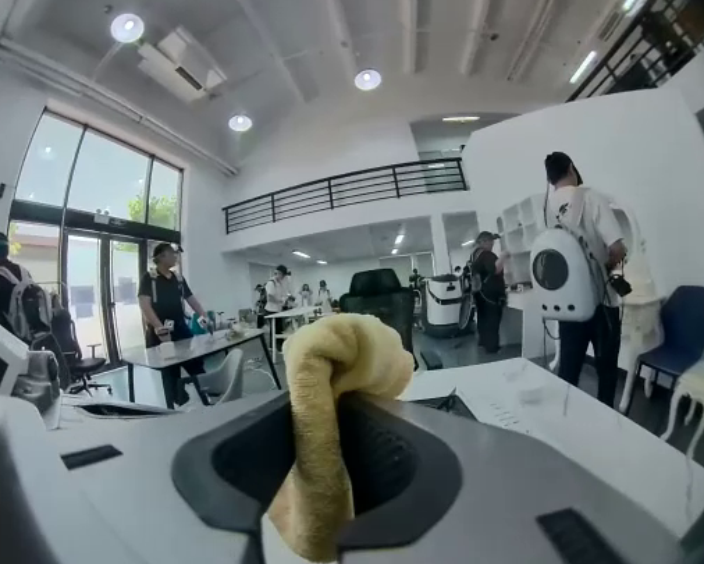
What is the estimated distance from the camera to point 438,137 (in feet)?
15.23

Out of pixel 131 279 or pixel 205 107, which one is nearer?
pixel 131 279

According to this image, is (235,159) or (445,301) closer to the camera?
(445,301)

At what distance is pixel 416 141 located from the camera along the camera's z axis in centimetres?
474.2

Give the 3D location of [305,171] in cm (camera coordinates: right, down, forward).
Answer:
(-108.5, -271.0, 473.0)

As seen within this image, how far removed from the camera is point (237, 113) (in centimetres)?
407.3

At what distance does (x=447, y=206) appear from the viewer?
412.4cm

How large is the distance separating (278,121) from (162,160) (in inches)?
126.22

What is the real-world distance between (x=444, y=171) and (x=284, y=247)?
169.79 inches

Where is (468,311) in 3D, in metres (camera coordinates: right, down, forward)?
(1.561, 0.381, 2.674)

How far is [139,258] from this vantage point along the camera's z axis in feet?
9.46

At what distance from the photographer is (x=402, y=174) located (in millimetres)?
4415

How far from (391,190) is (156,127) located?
527.4cm

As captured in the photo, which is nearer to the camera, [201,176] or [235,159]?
[201,176]

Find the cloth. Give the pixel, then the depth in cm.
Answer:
(327, 415), 8.1 cm

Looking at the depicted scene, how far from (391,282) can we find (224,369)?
117.7cm

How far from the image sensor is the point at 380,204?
172.19 inches

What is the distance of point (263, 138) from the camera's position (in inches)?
190.36
